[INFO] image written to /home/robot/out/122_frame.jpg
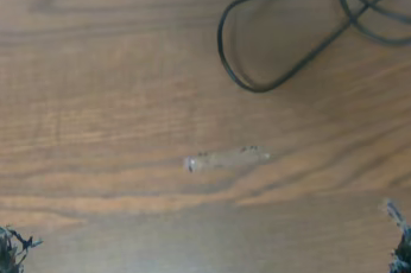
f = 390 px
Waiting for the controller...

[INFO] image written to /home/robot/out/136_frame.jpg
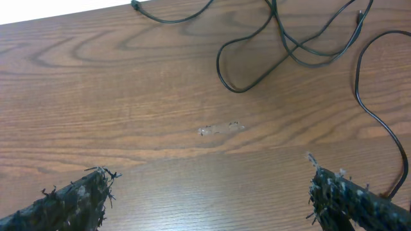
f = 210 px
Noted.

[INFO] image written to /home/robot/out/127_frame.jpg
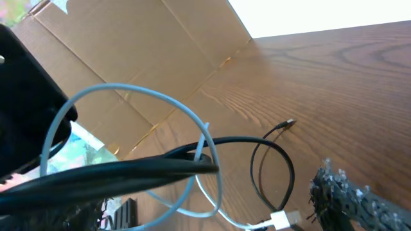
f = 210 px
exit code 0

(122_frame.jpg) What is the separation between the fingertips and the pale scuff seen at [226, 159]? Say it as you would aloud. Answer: twenty-eight centimetres
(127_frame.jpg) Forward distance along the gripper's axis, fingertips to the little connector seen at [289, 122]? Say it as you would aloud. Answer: thirty-one centimetres
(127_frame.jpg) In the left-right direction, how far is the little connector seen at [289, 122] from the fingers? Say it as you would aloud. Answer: right by seventeen centimetres
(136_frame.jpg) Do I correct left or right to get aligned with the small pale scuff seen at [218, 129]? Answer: right
